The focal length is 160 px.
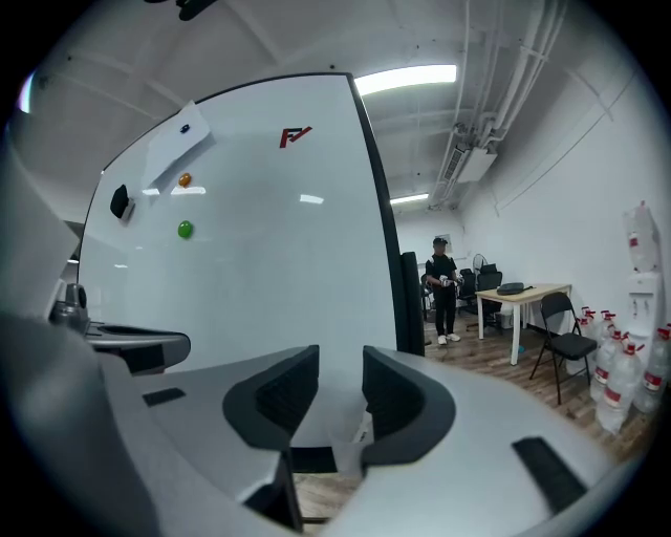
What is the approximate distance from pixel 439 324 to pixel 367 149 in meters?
3.110

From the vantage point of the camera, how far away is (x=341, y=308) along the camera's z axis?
0.703ft

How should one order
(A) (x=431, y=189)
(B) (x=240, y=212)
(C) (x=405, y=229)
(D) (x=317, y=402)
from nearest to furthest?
(D) (x=317, y=402)
(B) (x=240, y=212)
(A) (x=431, y=189)
(C) (x=405, y=229)

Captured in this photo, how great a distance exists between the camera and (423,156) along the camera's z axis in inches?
107.49

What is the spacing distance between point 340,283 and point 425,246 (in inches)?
192.16

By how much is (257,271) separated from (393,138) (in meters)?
3.380

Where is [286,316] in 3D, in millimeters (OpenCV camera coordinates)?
(-72, 67, 208)

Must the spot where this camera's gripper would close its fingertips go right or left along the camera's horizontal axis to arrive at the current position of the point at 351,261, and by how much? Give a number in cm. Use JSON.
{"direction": "right", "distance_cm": 2.5}

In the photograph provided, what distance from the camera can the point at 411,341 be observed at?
0.207m

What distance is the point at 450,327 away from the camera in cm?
243.4

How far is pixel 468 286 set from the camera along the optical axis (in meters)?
3.341

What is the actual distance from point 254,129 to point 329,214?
26.8 centimetres

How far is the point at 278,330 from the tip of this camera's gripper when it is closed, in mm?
130

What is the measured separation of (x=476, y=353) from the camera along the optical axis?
1.659 metres

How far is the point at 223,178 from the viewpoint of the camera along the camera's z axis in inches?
8.98

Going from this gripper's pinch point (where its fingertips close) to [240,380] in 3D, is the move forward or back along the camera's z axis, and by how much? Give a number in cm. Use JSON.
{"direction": "back", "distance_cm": 5.2}

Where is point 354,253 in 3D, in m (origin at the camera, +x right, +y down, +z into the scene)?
(0.023, -0.021, 0.225)

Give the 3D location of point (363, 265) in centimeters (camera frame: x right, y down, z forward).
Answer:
(3.5, -0.3, 22.4)

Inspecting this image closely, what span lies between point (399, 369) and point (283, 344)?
0.181 meters

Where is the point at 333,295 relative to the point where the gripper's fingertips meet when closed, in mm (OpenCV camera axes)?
(0, -15, 110)

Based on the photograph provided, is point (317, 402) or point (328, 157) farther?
point (328, 157)

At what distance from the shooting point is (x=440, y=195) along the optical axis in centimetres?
385.5

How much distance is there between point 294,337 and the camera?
0.673ft

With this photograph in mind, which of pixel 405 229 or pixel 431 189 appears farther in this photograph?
pixel 405 229

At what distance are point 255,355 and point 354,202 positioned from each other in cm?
27.3

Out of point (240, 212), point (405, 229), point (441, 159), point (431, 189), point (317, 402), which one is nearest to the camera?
point (317, 402)

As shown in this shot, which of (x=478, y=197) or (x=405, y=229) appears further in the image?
(x=405, y=229)
